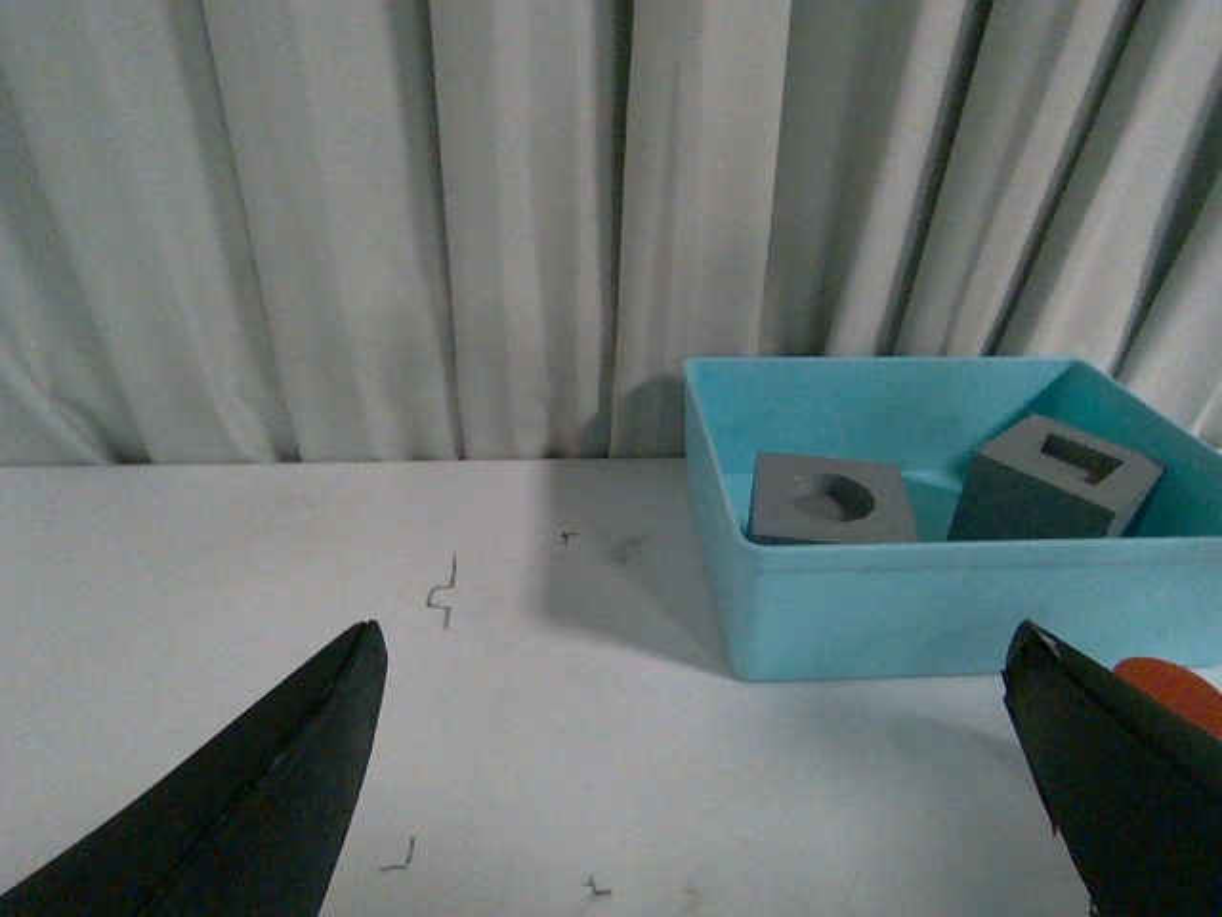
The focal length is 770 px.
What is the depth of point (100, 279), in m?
0.51
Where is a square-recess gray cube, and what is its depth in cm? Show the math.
Pixel: (1054, 474)
Opposite edges: (967, 477), (1159, 477)
Span in pixels = 1159 - 967 = 192 px
Physical span ≈ 11.5 cm
Distance from the camera = focal length * physical span / span in pixels = 770 * 11.5 / 192 = 46.1 cm
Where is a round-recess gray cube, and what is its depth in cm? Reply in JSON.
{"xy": [831, 503], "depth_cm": 46.5}
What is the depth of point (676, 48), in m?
0.45
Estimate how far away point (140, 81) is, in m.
0.45
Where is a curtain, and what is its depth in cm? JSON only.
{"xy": [382, 230], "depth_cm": 51.5}
